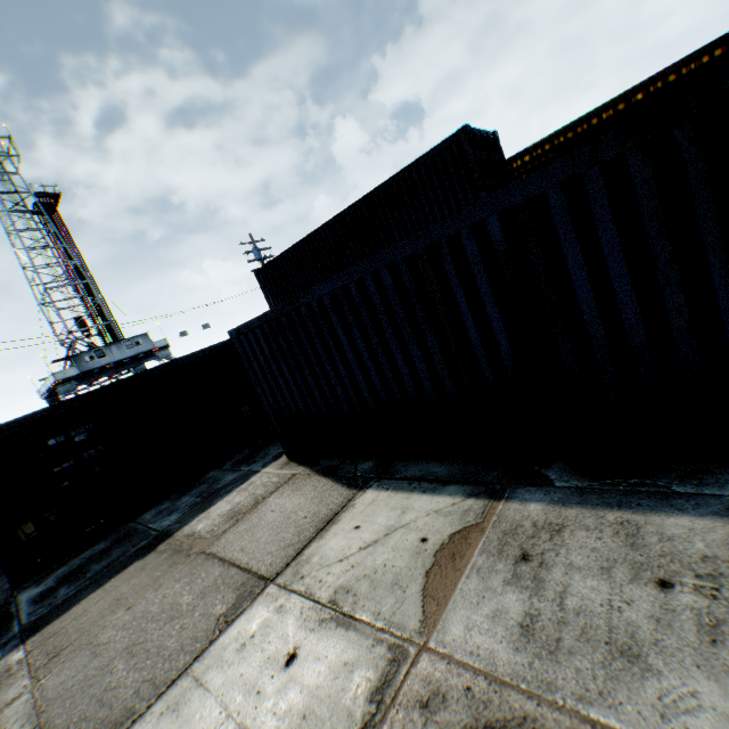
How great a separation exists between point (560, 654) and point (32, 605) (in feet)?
26.2

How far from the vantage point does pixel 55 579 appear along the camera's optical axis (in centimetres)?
671

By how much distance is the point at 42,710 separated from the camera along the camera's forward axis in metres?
3.65

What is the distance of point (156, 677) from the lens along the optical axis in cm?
347

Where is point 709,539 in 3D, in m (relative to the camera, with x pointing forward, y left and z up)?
(2.64, -2.50, -1.27)

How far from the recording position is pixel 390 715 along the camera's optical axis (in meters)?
2.37

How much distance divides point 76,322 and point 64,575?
1679 inches

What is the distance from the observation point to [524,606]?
271 centimetres

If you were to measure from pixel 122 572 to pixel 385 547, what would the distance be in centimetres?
477

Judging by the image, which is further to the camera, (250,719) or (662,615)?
(250,719)

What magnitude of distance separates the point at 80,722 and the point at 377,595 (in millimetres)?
2934

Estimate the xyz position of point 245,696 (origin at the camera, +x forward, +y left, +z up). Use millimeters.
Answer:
(2912, 951, -2653)

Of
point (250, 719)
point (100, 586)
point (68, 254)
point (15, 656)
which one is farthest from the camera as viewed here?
point (68, 254)

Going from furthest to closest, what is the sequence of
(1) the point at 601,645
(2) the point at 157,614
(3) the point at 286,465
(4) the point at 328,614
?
(3) the point at 286,465
(2) the point at 157,614
(4) the point at 328,614
(1) the point at 601,645

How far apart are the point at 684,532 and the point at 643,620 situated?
0.87m

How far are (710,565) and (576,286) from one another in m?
2.38

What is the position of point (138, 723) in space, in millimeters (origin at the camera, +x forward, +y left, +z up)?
(3062, 1900, -3019)

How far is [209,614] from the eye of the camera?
404 cm

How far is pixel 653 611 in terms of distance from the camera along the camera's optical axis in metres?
2.34

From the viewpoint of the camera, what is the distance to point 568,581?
109 inches

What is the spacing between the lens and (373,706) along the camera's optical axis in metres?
2.46

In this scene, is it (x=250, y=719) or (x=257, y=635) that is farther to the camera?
(x=257, y=635)

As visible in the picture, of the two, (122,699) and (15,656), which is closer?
(122,699)
